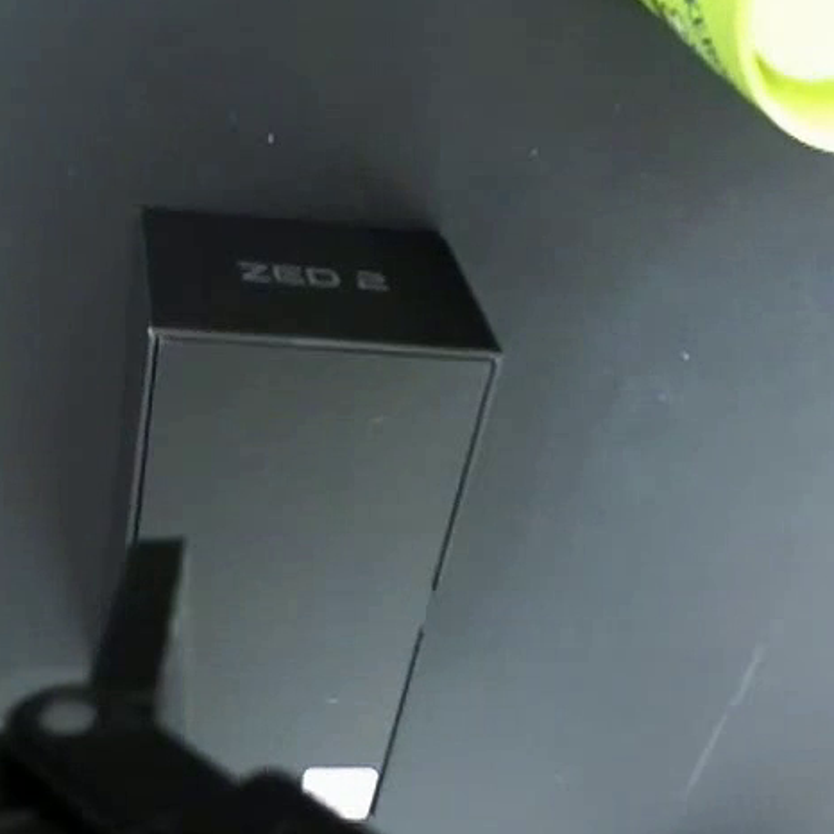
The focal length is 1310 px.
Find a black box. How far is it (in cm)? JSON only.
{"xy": [317, 346], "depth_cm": 36.2}
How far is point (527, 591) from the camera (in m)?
0.54
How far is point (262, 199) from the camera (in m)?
0.42
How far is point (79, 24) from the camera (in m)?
0.38
